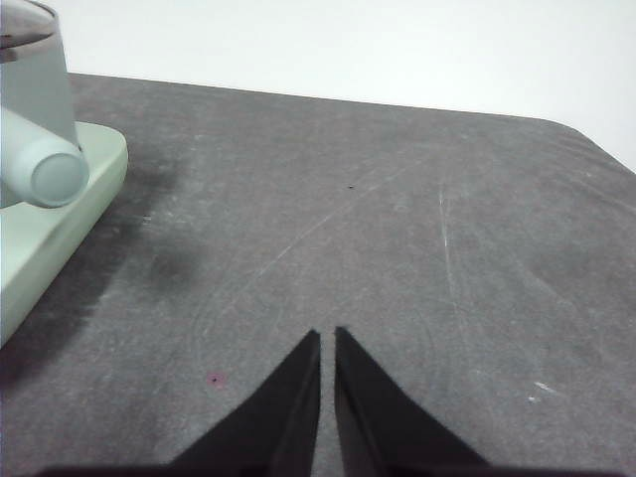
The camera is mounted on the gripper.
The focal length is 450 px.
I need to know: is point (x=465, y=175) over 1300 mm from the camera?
no
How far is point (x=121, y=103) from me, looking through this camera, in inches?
22.4 in
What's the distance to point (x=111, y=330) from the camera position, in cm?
26.6 cm
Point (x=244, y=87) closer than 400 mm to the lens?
no
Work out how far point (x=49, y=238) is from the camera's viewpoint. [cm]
24.8 cm
